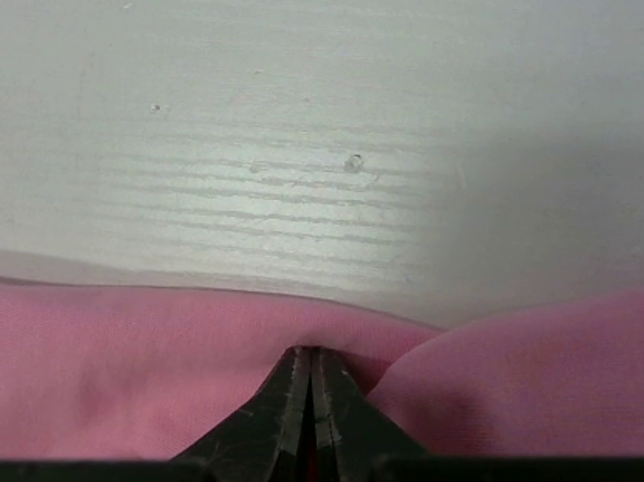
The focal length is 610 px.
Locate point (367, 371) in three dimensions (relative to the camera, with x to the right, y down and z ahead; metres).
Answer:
(0.010, 0.031, 0.142)

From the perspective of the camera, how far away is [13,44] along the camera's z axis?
0.162 meters

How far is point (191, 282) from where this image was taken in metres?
0.154

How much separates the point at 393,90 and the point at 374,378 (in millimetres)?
67

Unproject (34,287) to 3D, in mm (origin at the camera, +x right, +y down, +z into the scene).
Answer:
(-76, 12, 160)

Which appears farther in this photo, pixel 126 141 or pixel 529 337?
pixel 126 141

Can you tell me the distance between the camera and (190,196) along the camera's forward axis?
15.4 centimetres

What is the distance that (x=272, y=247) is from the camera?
0.150 m

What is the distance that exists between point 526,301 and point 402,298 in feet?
0.092

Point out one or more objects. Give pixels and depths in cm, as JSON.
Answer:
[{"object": "desk", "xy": [286, 93], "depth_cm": 14.8}]

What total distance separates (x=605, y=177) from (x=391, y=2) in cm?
6.2

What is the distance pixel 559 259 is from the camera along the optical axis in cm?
13.7

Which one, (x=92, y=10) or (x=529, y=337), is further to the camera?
(x=92, y=10)

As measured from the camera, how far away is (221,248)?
0.500ft

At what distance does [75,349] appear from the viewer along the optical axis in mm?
150

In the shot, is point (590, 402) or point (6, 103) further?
point (6, 103)

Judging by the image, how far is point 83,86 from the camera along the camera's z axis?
0.159 meters

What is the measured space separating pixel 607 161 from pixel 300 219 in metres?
0.070
